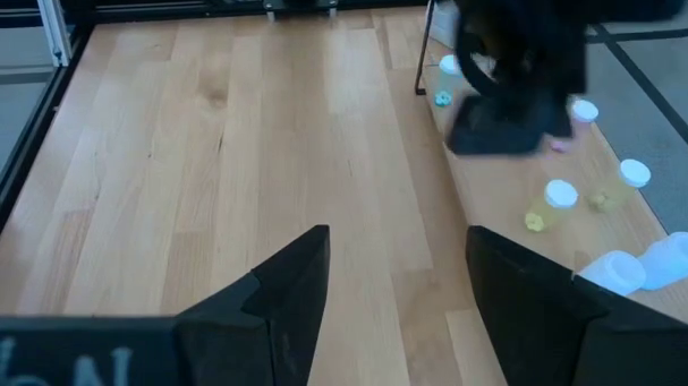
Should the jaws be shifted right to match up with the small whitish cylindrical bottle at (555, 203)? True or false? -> true
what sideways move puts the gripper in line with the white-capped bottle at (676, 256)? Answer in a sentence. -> My estimate is 24.5 centimeters to the right.
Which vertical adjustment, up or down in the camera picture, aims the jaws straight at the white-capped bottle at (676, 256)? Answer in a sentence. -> I'd say down.
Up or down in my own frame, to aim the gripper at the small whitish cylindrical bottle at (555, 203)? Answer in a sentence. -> You'd move down.
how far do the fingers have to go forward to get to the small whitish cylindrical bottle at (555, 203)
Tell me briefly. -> 19.7 centimeters in the pointing direction.
